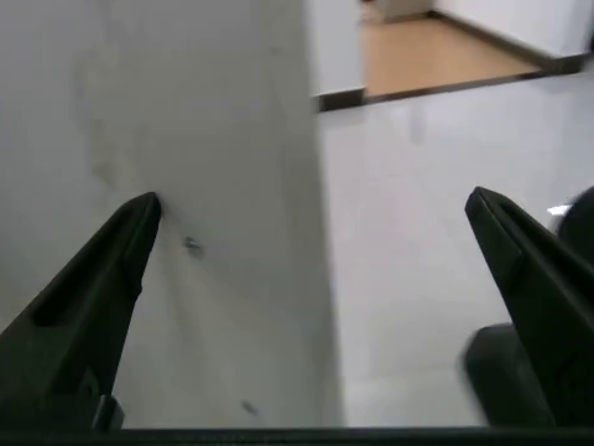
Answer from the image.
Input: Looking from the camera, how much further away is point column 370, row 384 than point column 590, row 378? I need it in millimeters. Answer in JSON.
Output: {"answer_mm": 730}
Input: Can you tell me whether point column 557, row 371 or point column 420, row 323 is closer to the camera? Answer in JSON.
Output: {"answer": "point column 557, row 371"}
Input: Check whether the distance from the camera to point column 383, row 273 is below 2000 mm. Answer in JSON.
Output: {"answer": true}
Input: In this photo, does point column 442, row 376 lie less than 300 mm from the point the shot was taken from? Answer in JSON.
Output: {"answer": false}
